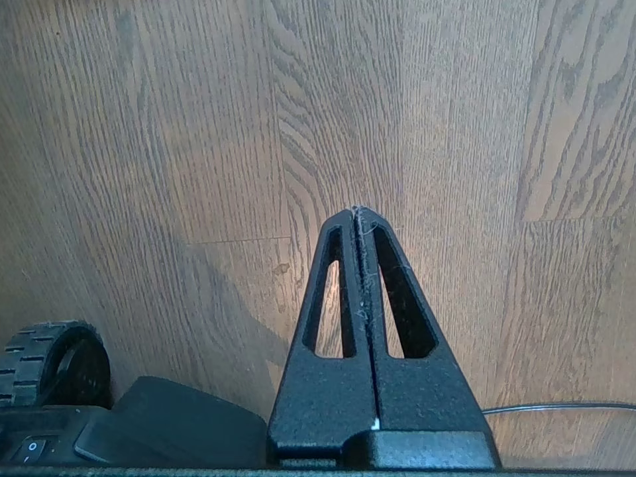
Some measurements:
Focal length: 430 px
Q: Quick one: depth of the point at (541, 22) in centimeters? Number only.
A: 38.9
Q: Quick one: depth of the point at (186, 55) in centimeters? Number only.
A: 40.9
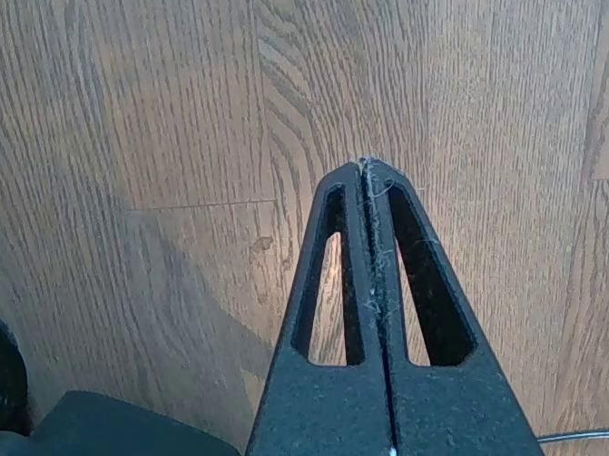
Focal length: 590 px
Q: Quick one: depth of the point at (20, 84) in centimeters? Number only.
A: 44.7
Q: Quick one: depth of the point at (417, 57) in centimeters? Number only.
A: 42.5
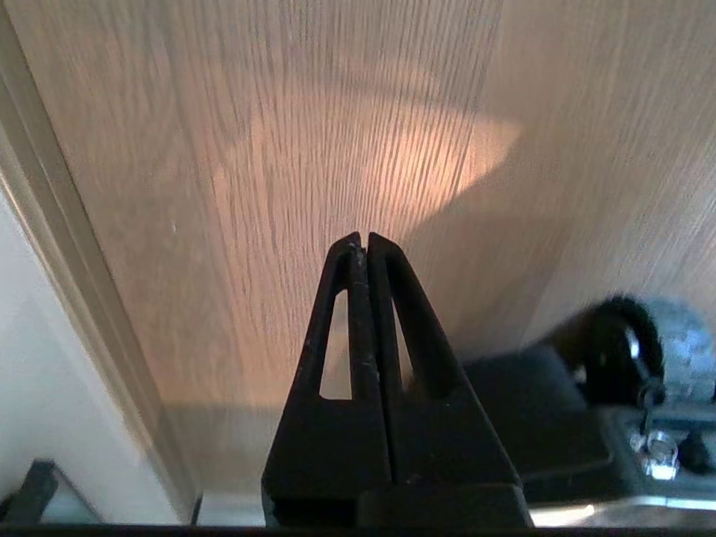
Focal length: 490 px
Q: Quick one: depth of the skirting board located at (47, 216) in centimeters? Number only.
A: 41.1
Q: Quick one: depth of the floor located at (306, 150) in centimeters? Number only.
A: 44.3
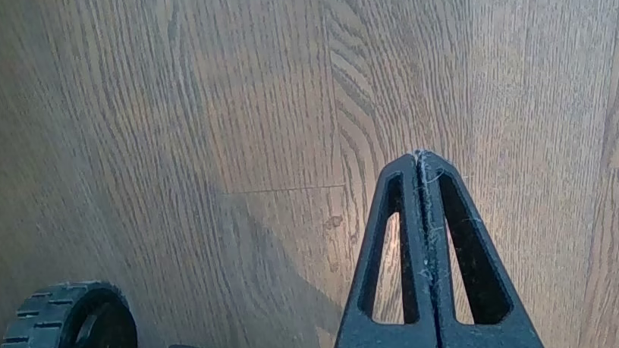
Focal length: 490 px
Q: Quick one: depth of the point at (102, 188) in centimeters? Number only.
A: 52.1
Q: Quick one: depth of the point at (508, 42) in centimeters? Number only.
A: 40.5
